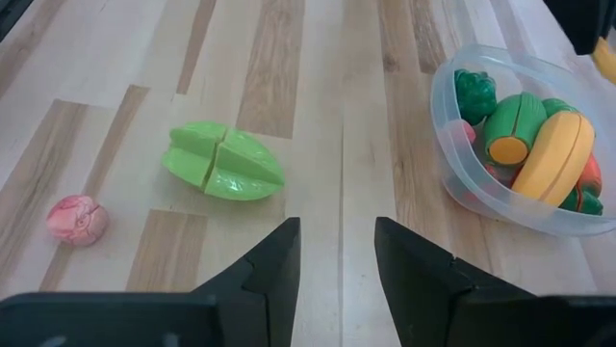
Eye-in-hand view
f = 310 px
The real-world distance between the spot at (130, 227) and the spot at (466, 266) is approximately 7.8 in.
Measured from the camera, the farther of the spot at (73, 297) and the spot at (464, 22) is the spot at (464, 22).
The spot at (166, 42) appears at a camera distance of 10.8 in.
Compared with the spot at (466, 266), the spot at (304, 218) is farther from the lens by 6.2 in.
The real-world distance between the spot at (73, 297) and the spot at (480, 205) is approximately 10.6 in.
